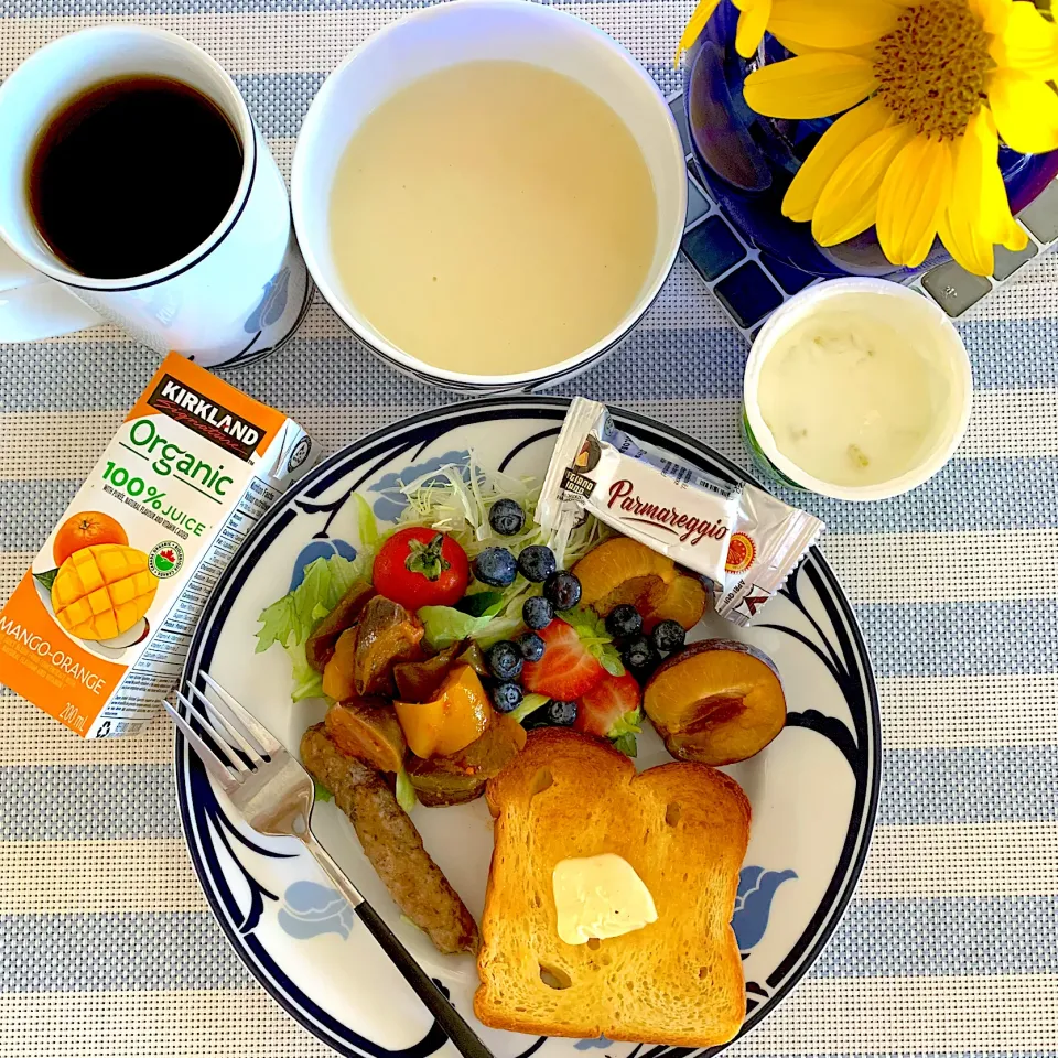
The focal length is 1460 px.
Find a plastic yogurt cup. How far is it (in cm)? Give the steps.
Pixel: (855, 390)
Opposite edges: (745, 434), (965, 351)
Size in the image = sqrt((965 - 745)^2 + (434 - 351)^2) = 235 px
Actual size: about 8.2 cm
Distance from the camera = focal length * actual size / size in the image = 1460 * 8.2 / 235 = 50.9 cm
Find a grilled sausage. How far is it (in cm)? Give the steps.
Pixel: (391, 843)
Opposite edges: (310, 729), (471, 951)
Size in the image = sqrt((471 - 310)^2 + (951 - 729)^2) = 274 px
Actual size: about 9.7 cm
Distance from the camera = focal length * actual size / size in the image = 1460 * 9.7 / 274 = 51.7 cm
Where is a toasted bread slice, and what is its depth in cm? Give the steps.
Pixel: (664, 855)
Opposite edges: (584, 736), (637, 1040)
Size in the image = sqrt((637 - 584)^2 + (1040 - 736)^2) = 309 px
Actual size: about 11.0 cm
Distance from the camera = focal length * actual size / size in the image = 1460 * 11.0 / 309 = 52.0 cm
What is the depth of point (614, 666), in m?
0.521
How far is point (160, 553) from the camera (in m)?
0.501
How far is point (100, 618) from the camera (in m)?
0.496
